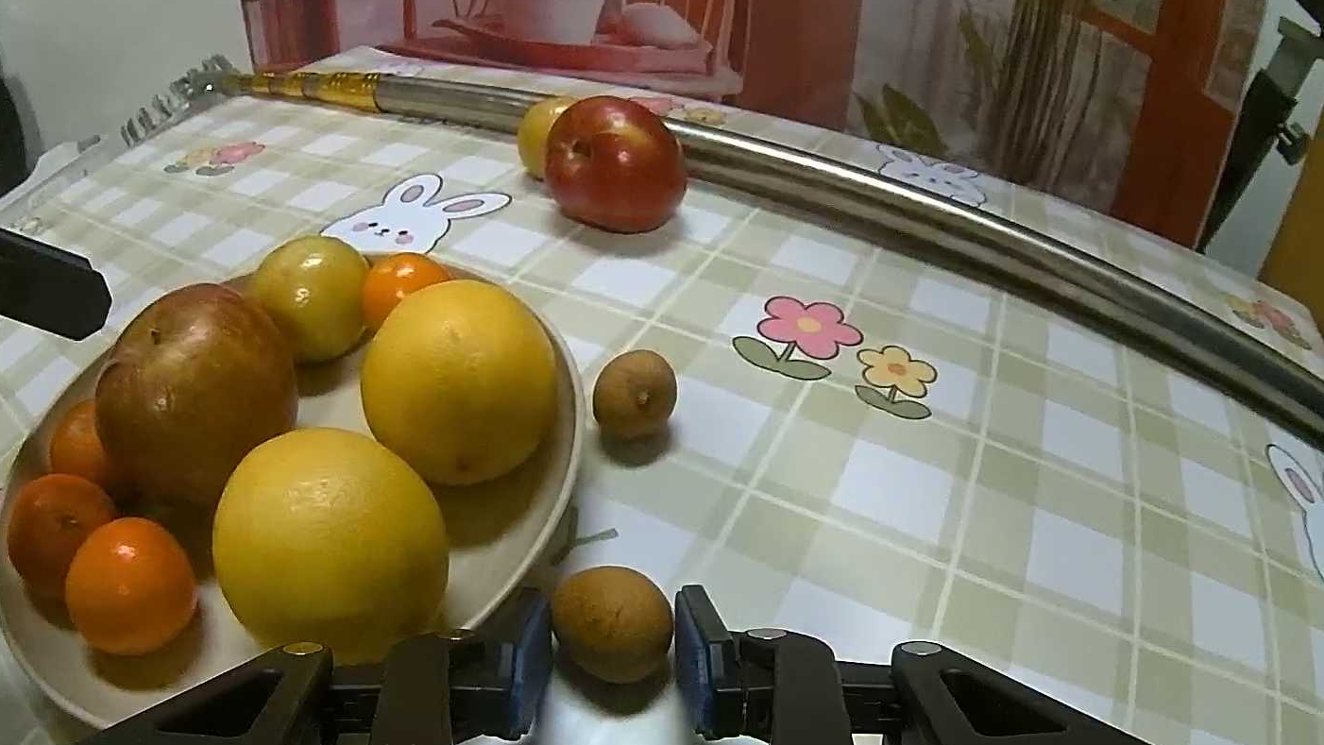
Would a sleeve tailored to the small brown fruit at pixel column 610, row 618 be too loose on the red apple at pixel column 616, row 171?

no

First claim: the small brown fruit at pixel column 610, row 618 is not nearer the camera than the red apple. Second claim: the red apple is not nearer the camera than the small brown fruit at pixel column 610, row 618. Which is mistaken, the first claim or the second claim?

the first claim

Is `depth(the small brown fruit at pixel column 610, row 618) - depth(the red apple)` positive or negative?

negative

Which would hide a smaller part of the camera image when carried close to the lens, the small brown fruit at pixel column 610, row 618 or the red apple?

the small brown fruit

